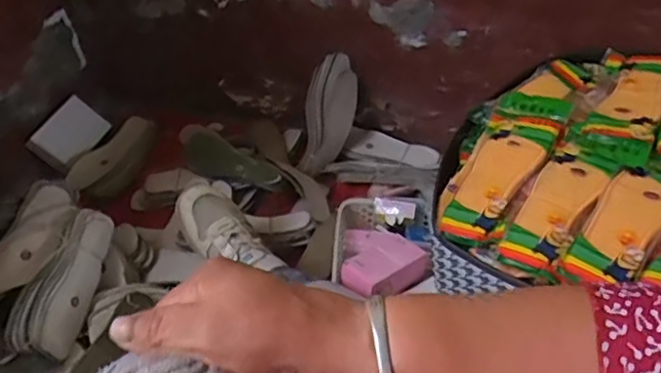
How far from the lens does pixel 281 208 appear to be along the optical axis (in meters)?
1.184

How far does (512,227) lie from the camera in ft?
2.130

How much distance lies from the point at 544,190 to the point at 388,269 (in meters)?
0.282

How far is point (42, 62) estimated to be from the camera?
1282 millimetres

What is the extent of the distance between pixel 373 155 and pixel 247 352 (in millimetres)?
965

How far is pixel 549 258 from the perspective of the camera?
61.8cm

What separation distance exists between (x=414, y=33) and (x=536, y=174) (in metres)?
0.485

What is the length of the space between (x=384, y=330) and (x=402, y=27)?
0.917 m

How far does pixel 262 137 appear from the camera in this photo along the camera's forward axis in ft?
4.238

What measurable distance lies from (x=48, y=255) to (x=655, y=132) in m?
0.862

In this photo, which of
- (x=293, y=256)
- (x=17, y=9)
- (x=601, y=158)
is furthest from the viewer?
(x=17, y=9)

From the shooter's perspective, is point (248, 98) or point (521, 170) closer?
point (521, 170)

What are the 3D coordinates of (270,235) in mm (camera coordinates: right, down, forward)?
(-106, 87, 1073)

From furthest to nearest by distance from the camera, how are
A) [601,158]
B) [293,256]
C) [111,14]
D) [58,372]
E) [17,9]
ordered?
1. [111,14]
2. [17,9]
3. [293,256]
4. [58,372]
5. [601,158]

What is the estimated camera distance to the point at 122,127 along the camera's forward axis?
1.368 meters

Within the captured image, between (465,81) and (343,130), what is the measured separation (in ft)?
0.820

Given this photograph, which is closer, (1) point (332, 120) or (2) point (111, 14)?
(1) point (332, 120)

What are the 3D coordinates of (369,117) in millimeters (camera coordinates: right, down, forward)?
(80, -143, 1272)

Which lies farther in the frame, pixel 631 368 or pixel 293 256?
pixel 293 256

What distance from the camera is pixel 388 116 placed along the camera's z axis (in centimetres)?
125.6

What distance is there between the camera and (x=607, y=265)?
0.597m

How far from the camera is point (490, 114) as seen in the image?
0.823 meters

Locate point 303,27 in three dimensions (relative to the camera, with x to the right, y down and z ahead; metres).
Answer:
(-0.052, -0.309, 1.188)
